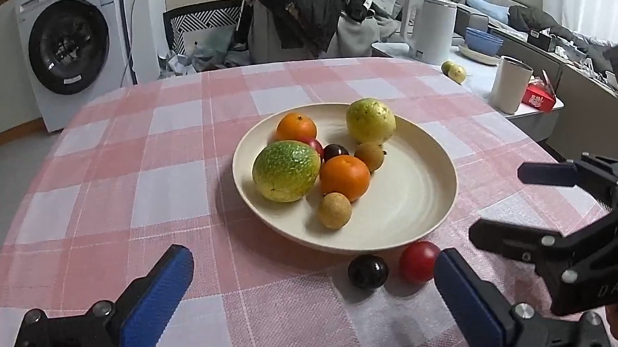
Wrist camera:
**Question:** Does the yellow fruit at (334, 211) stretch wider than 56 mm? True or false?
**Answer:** False

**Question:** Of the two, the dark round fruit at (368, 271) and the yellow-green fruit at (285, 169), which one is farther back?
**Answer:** The yellow-green fruit

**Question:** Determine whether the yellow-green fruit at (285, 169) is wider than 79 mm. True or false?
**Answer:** False

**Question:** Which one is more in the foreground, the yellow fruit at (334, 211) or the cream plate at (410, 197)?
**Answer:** The yellow fruit

